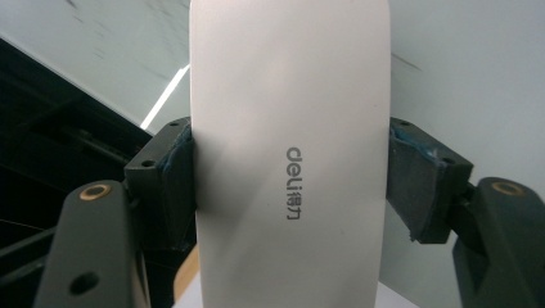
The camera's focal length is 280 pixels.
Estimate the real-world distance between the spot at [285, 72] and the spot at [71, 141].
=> 180.5 cm
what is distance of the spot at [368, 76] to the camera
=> 7.9 cm
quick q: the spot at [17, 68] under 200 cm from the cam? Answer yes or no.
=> yes
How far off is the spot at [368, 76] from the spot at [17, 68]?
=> 191.1 cm
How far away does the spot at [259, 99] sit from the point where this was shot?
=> 7.8 cm
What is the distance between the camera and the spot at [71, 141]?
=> 151.0 cm
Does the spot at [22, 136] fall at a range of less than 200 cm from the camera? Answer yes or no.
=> yes
